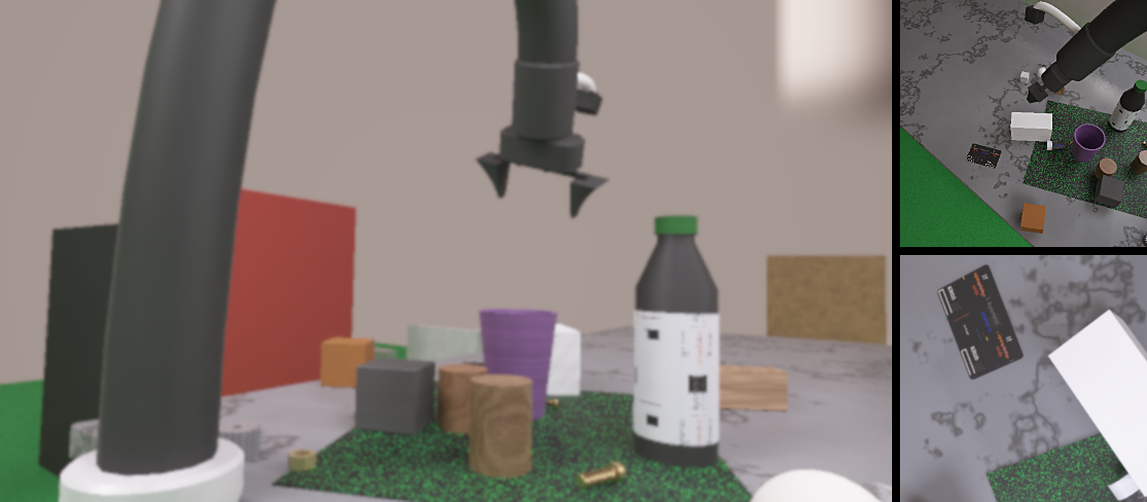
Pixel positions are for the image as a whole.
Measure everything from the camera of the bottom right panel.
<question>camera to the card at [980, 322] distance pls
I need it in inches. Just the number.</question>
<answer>14.3</answer>
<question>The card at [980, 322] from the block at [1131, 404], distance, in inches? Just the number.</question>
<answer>6.4</answer>
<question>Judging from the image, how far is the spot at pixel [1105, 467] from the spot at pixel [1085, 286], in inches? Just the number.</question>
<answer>5.7</answer>
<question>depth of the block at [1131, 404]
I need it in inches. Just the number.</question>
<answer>10.0</answer>
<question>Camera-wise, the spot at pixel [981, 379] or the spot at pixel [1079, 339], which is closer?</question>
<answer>spot at pixel [1079, 339]</answer>
